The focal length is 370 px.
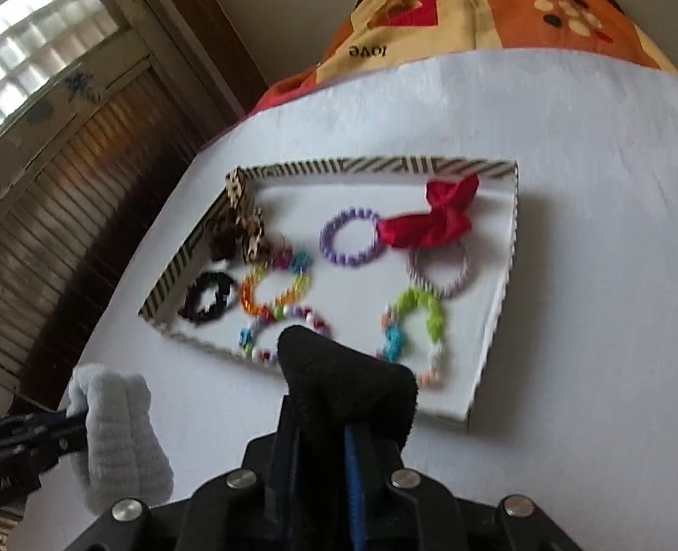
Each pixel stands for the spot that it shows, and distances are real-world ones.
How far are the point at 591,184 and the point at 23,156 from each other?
0.725 meters

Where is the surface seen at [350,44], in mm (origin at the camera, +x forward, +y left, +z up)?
(463, -22, 338)

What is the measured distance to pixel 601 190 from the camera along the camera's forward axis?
28.1 centimetres

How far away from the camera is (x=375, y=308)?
29.0 cm

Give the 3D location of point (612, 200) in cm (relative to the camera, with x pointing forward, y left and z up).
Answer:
(26.9, -25.4, 7.6)

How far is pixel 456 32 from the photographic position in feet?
1.283

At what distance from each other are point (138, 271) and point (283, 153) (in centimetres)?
25.5

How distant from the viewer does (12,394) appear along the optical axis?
36.7 centimetres

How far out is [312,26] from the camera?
0.679 meters

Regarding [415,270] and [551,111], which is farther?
[551,111]

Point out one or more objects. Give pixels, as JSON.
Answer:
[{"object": "round white table", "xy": [633, 382]}, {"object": "black fuzzy band", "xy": [350, 382]}]

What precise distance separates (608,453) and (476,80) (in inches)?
15.22

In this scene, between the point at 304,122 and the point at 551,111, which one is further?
the point at 304,122

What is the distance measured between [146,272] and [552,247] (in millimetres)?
470

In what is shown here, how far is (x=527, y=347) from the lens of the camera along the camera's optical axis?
0.744 feet

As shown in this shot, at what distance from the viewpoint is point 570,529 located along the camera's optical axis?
0.145 meters

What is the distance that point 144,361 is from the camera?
13.74 inches
